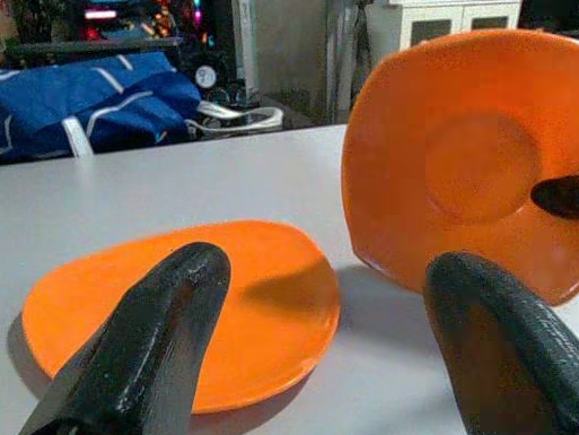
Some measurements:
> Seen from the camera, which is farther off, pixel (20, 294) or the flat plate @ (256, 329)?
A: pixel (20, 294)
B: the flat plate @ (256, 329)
A
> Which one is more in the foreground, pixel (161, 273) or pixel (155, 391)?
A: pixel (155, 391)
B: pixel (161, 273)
A
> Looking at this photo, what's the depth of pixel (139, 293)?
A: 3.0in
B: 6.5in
A
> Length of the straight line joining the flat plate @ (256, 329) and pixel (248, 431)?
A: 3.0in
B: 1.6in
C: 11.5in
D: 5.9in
A
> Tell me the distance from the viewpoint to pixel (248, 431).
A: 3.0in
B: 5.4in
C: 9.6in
C
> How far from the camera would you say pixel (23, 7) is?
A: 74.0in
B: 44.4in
B
